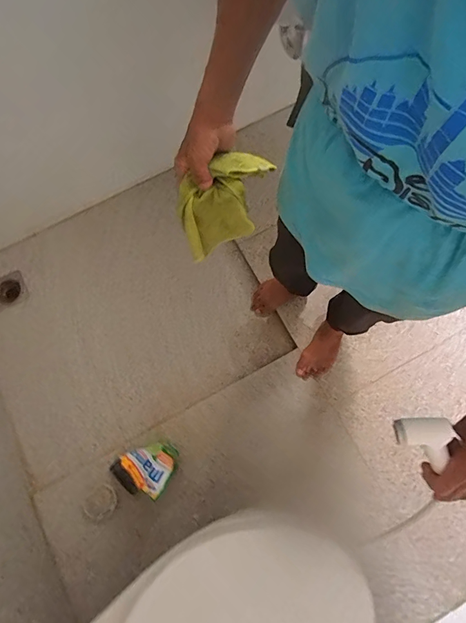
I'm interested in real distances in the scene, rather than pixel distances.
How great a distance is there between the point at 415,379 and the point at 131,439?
0.874 m

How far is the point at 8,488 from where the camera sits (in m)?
1.110

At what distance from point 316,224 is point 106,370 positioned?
0.974 metres

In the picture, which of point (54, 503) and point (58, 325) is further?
point (58, 325)

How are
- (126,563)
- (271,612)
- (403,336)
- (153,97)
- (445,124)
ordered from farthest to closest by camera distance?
(403,336) → (126,563) → (153,97) → (271,612) → (445,124)

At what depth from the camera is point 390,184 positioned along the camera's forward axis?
32.9cm

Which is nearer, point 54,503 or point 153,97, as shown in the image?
point 153,97

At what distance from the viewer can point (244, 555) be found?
0.755m

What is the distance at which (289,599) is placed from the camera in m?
0.728

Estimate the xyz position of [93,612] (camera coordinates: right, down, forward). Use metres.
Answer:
(-0.349, 0.755, 1.012)

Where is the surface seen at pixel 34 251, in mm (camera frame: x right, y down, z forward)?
(-694, -211, 1376)

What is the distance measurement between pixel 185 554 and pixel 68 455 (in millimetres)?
612

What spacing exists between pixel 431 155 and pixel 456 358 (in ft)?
3.693

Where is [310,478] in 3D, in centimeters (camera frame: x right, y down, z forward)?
(22.5, 47.7, 113.0)

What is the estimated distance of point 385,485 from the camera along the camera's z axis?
1126 millimetres

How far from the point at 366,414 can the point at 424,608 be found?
19.95 inches

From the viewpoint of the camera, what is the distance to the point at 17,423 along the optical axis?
4.002 ft

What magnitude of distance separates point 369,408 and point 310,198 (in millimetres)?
887

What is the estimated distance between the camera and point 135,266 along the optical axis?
1360 millimetres

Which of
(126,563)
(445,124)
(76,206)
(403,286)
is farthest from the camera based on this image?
(76,206)

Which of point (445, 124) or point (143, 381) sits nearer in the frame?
point (445, 124)

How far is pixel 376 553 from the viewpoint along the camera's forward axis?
1.077 metres

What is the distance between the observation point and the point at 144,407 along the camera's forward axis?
1223mm
